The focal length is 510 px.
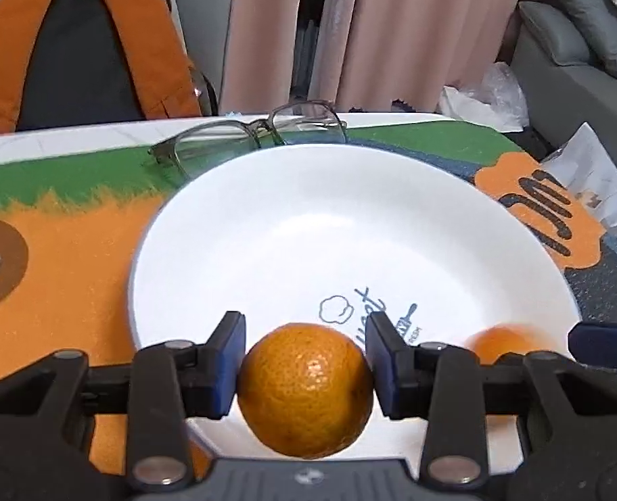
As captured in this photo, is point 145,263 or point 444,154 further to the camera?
point 444,154

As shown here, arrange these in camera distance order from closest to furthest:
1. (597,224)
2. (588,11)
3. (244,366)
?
(244,366) → (597,224) → (588,11)

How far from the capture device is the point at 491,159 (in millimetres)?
379

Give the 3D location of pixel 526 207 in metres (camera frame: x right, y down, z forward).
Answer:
(0.158, -0.029, 0.341)

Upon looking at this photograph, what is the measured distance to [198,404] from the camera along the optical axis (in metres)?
0.102

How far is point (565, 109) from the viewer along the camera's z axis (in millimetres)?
1560

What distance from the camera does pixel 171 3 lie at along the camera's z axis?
1.755ft

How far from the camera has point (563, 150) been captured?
58.07 inches

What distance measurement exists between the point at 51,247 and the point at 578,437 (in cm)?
25.8

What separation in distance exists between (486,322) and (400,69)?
1.623 metres

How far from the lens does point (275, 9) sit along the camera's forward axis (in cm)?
136.0

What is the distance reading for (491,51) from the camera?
180.7 centimetres

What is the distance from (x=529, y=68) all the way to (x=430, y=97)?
40.9 centimetres

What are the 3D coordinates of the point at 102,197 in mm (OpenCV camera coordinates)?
(-122, -30, 280)

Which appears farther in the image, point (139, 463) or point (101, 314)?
point (101, 314)

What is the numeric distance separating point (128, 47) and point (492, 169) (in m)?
0.395

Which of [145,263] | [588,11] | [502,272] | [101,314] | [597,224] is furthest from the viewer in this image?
[588,11]

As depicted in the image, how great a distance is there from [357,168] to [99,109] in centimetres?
33.9

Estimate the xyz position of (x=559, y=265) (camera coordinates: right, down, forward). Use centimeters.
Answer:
(16.5, 1.3, 30.3)

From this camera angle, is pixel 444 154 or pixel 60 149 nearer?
pixel 60 149

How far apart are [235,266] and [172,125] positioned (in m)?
0.152

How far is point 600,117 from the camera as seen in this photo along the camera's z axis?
1.430m

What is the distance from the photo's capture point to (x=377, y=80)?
1.701 m
